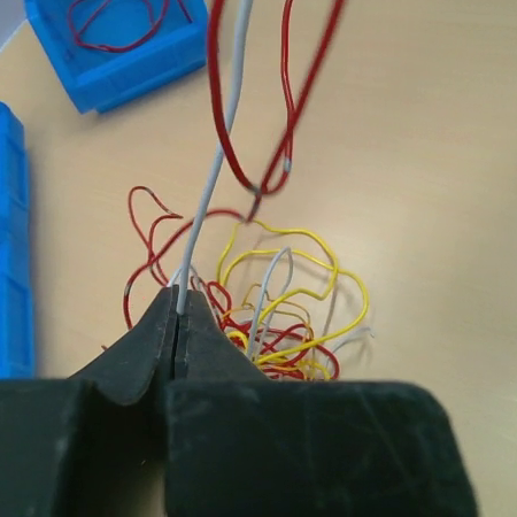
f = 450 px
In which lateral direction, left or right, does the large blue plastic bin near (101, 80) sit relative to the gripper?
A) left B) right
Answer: A
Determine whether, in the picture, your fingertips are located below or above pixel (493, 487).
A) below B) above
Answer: B
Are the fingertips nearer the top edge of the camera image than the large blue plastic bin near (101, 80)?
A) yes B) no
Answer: B
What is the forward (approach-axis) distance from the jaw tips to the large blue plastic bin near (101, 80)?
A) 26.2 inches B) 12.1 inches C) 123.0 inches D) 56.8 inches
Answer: B
